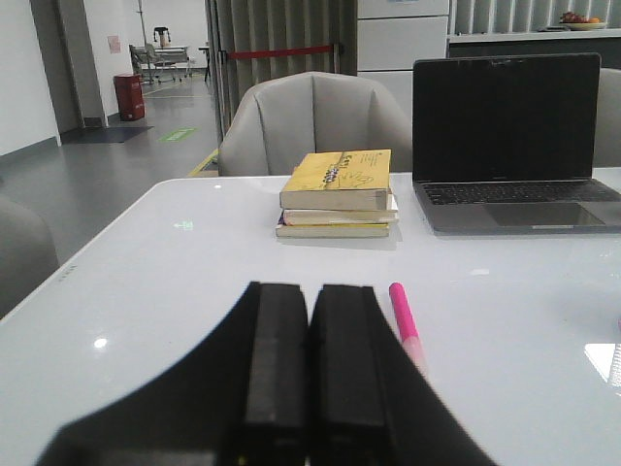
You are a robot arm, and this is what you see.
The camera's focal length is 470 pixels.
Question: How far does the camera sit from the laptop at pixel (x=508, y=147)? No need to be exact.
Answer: About 32 inches.

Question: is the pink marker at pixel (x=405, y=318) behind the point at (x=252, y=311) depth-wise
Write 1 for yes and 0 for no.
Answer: 1

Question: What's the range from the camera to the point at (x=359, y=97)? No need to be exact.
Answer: About 46 inches.

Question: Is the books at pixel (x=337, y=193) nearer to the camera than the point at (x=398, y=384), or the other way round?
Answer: The point at (x=398, y=384).

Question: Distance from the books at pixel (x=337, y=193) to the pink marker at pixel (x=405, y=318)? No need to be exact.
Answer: About 9 inches.

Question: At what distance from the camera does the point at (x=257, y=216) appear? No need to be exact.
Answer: About 29 inches.

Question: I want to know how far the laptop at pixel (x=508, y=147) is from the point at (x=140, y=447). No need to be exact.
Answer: About 33 inches.

